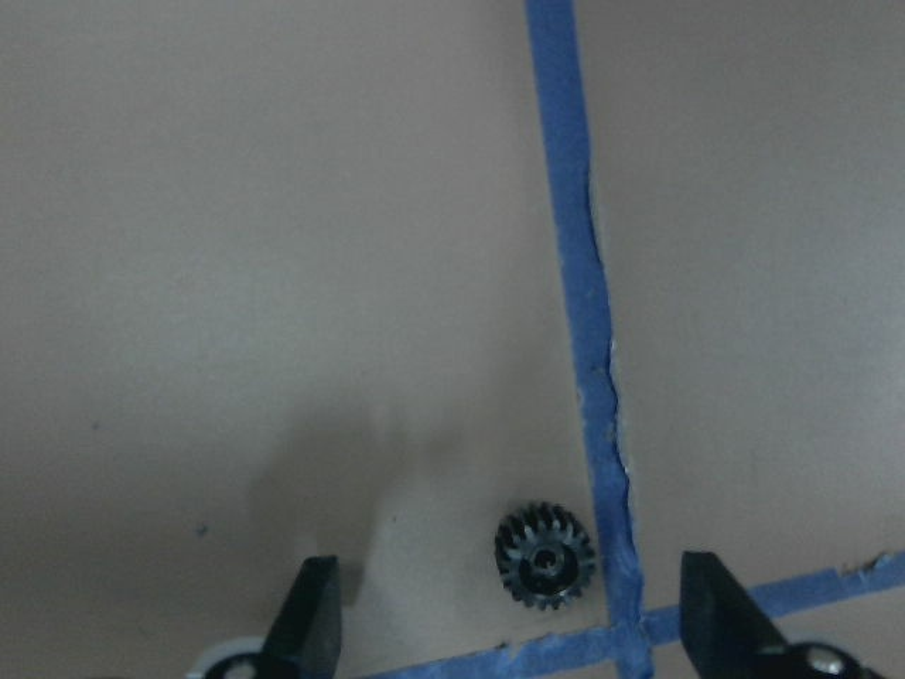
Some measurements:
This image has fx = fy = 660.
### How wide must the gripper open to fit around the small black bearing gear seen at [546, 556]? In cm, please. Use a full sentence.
The physical width of the small black bearing gear seen at [546, 556] comes out to 2.2 cm.

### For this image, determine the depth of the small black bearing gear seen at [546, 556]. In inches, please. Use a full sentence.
Along the camera's viewing axis, the small black bearing gear seen at [546, 556] is 5.9 in out.

